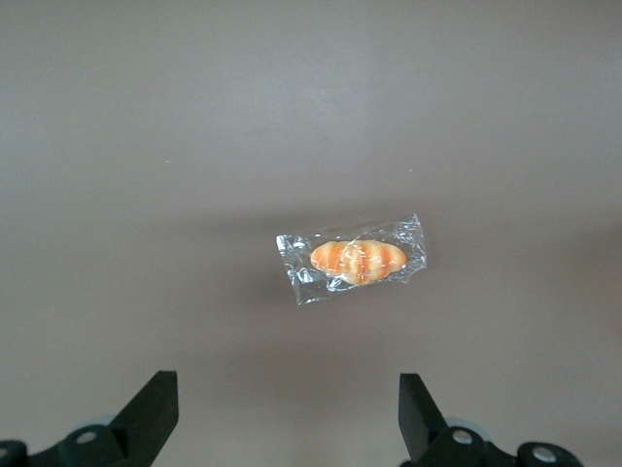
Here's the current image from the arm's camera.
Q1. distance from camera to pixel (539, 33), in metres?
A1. 0.484 m.

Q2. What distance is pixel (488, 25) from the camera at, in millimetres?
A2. 481 mm.

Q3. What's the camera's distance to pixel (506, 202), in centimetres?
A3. 53.6 cm.

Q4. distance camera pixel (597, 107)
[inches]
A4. 20.0 in.

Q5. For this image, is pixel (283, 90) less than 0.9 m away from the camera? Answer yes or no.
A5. Yes.

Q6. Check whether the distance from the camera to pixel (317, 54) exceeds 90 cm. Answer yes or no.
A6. No.

